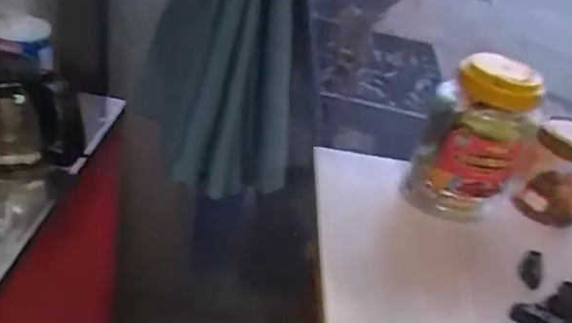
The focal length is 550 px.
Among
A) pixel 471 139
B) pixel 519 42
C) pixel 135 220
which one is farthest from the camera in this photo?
pixel 519 42

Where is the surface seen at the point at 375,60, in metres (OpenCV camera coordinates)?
(0.231, -0.261, 1.430)

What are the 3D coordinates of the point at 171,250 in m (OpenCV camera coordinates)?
(-0.192, 0.150, 0.929)

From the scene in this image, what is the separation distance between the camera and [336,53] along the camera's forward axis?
1355 mm

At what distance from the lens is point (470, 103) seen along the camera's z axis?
0.553m

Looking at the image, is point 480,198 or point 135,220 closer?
point 480,198

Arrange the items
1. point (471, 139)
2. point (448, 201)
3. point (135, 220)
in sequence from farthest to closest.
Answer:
point (135, 220)
point (448, 201)
point (471, 139)

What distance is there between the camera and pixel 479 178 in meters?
0.578

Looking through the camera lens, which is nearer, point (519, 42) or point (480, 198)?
point (480, 198)

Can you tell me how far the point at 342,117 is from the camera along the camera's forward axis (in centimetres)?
120.0

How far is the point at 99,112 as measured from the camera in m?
0.757

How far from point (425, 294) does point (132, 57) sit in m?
0.869

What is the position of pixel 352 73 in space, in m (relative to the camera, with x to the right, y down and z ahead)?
(0.173, -0.231, 1.445)

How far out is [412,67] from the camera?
4.853 ft

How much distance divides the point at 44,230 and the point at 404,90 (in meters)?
0.888

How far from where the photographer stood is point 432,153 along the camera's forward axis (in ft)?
1.926

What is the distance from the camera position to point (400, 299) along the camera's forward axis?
561 millimetres

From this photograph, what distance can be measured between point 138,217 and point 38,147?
285 mm

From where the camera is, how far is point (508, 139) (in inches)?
22.11

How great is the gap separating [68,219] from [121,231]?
0.276 ft

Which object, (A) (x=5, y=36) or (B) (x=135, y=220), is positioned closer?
(A) (x=5, y=36)

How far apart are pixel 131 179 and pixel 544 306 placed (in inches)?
23.39
